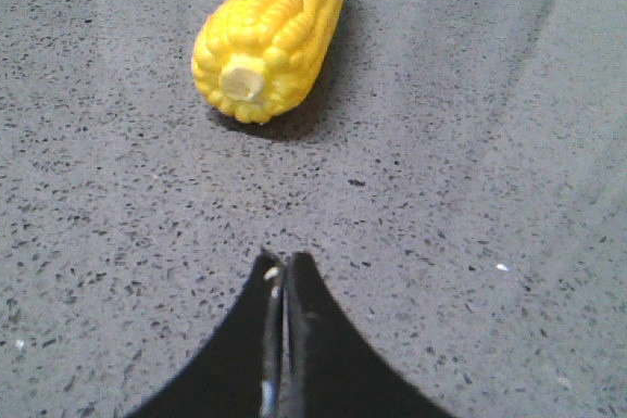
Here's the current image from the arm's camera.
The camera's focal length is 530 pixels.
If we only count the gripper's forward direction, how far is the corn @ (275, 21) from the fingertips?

99 mm

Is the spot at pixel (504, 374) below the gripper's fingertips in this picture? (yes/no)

yes

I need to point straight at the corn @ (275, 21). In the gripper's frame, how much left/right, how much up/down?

3 mm to the left, then 46 mm up

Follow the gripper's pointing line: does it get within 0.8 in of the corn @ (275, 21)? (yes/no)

no

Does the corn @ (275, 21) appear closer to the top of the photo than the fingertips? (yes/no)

yes

